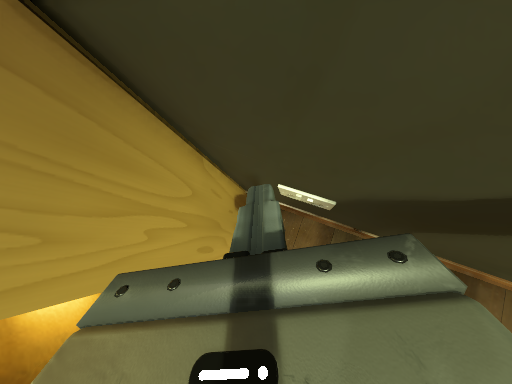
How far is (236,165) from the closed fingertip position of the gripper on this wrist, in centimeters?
31.3

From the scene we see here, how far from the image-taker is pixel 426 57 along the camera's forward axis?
0.311 ft

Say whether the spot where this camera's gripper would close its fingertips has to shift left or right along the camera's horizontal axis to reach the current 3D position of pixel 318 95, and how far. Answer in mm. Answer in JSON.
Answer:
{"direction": "right", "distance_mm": 45}

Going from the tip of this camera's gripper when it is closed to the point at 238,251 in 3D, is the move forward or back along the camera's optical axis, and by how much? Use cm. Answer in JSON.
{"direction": "back", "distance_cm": 7.0}

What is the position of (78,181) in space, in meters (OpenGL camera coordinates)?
(-0.221, 0.013, -0.225)

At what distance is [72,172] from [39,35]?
0.13 meters

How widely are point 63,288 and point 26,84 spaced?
0.820 ft

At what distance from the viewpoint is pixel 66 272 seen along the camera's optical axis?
244 millimetres

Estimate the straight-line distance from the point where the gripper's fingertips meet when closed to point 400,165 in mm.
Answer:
159

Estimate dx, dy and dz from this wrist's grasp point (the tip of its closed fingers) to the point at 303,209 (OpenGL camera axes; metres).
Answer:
(0.182, -0.066, -0.561)

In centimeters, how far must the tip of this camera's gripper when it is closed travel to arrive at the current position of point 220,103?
12.9

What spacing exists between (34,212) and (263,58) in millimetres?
283

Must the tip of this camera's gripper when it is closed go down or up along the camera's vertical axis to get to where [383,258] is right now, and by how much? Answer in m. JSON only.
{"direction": "down", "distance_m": 0.017}

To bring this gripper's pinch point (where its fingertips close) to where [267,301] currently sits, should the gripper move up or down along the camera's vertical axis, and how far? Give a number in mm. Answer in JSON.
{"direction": "down", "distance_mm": 27}

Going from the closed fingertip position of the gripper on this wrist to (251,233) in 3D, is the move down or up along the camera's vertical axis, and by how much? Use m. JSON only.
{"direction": "down", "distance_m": 0.019}

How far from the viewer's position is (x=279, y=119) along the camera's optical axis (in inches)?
7.75

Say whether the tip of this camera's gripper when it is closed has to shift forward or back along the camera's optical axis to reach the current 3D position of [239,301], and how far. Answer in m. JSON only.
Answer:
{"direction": "back", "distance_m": 0.101}

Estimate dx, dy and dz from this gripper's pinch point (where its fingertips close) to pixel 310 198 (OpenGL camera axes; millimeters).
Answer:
(131, -14, -300)

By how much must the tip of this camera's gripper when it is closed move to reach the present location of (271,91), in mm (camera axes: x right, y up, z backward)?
(9, 92, -8)

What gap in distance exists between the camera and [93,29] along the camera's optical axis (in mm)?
171
